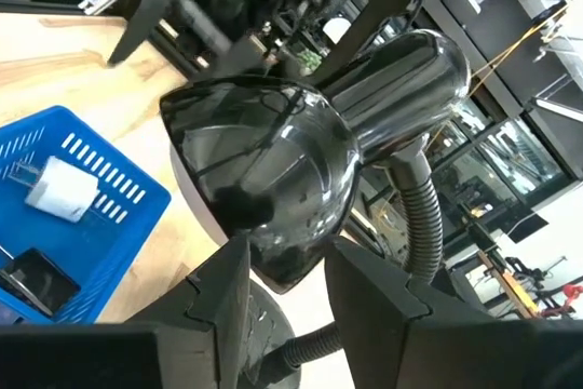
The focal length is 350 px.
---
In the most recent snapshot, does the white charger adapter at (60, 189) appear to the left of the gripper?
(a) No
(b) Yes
(b)

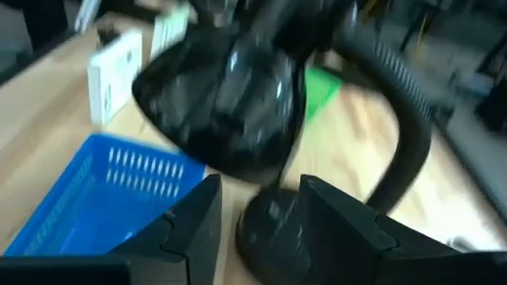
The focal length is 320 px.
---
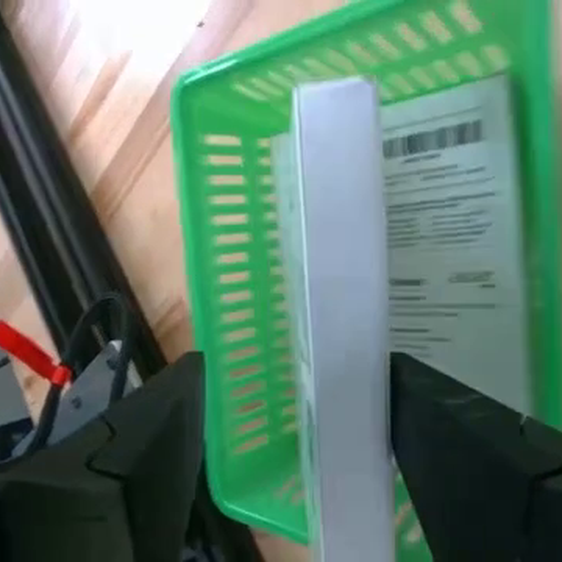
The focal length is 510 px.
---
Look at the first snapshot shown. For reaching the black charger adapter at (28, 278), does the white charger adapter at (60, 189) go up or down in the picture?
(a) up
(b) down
(b)

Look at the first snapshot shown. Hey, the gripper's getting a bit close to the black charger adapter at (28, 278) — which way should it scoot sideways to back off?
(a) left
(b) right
(b)

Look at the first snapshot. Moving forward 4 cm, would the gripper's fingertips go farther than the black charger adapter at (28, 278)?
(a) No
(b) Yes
(a)

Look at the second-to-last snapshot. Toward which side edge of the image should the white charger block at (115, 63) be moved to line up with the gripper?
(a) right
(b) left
(a)

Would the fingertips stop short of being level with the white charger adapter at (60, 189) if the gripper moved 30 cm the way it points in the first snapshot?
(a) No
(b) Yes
(a)

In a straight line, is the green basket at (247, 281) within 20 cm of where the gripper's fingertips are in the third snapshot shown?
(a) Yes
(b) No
(a)

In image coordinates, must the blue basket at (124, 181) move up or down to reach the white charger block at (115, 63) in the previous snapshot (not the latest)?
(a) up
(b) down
(a)

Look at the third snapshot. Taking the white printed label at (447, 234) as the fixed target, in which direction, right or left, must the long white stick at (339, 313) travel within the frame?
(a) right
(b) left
(a)

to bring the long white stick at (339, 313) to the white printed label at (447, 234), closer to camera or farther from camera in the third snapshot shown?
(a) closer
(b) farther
(b)

